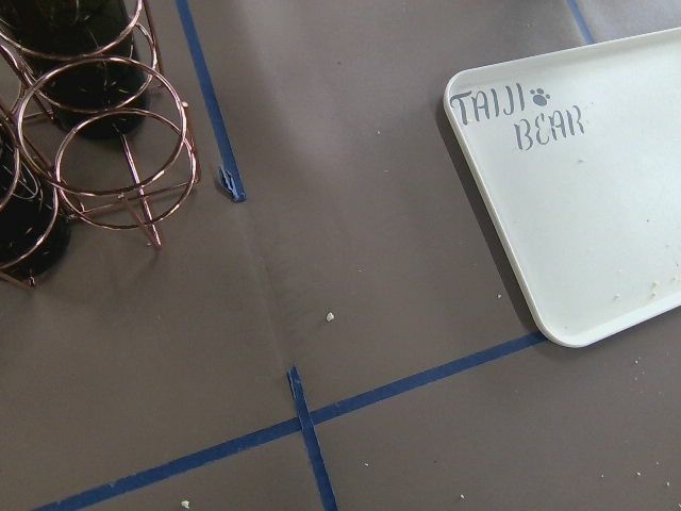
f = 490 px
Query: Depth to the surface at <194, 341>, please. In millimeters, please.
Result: 363 millimeters
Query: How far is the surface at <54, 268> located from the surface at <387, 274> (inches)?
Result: 9.8 inches
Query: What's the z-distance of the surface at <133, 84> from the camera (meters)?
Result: 0.351 meters
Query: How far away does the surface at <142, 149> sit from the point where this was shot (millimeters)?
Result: 391 millimeters
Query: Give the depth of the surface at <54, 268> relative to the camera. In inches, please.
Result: 14.0 inches
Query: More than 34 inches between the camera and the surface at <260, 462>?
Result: No
